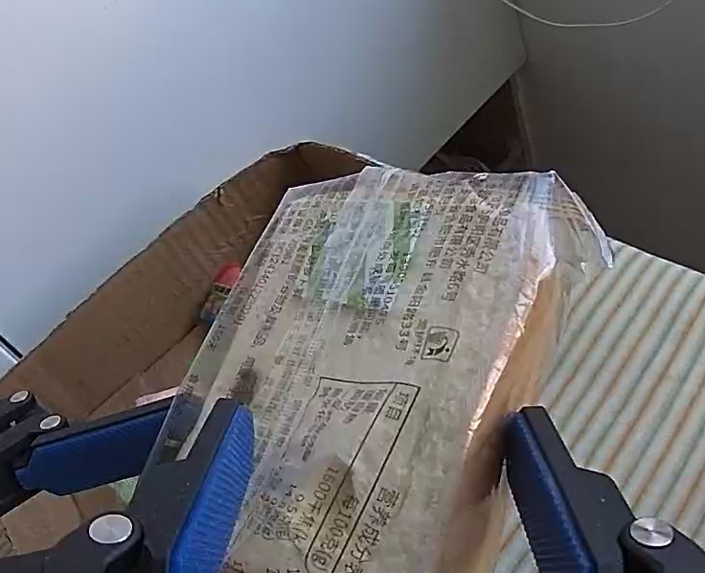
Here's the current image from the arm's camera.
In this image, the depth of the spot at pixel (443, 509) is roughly 10.0 cm.
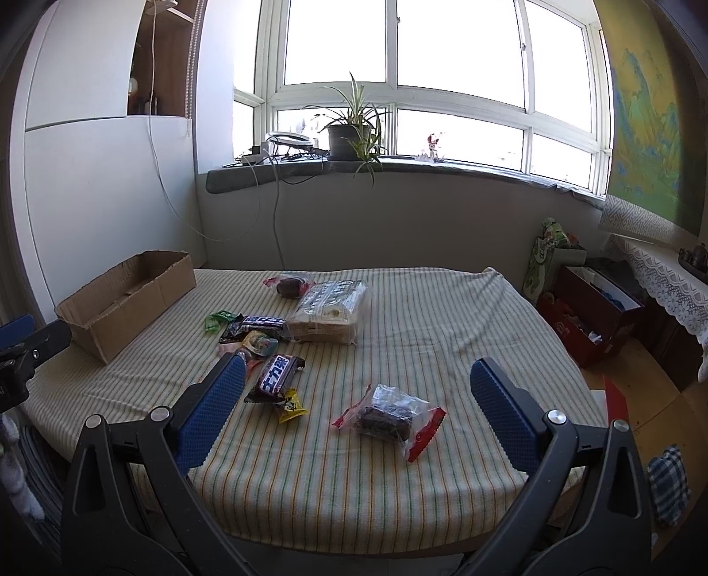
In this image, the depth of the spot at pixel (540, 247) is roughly 78.1 cm.
